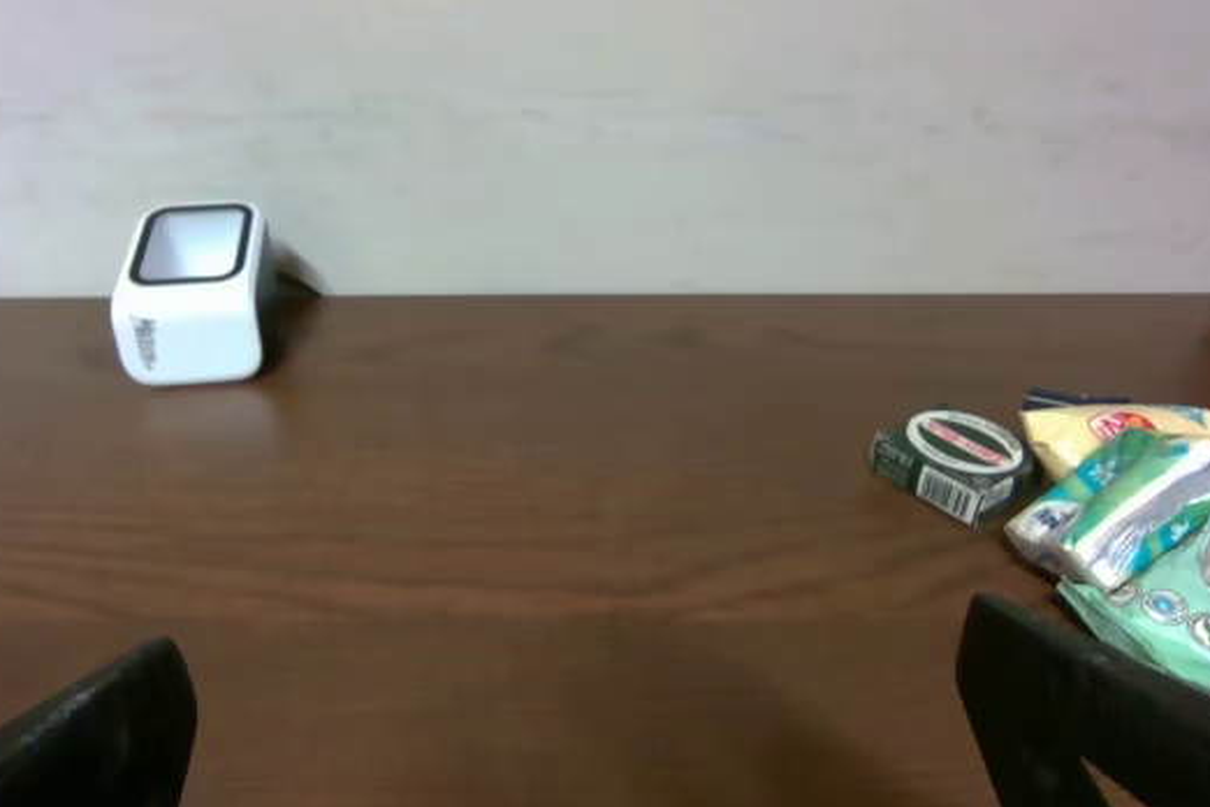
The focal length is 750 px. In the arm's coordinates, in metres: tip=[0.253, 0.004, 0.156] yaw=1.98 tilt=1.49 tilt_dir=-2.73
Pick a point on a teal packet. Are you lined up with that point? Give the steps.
Teal packet: pixel (1199, 620)
Where the gripper would land, going straight down: below the image
Gap right in the image ≈ 0.239 m
Gap up in the image ≈ 0.137 m
Image right, in the arm's axes = (cos(yaw), sin(yaw)) = (cos(1.98), sin(1.98)) = (-0.398, 0.917)
Image up, in the arm's axes = (-sin(yaw), cos(yaw)) = (-0.917, -0.398)
Move = gap right × image right + gap up × image up = 0.239 × (-0.398, 0.917) + 0.137 × (-0.917, -0.398) = (-0.221, 0.165) m
Goal = tip + move = (0.253, 0.004) + (-0.221, 0.165) = (0.032, 0.169) m
Distance to move = √((-0.221)² + 0.165²) = 0.276 m
Lined up (within 0.02 m)? 0.276 ≥ 0.02, so no
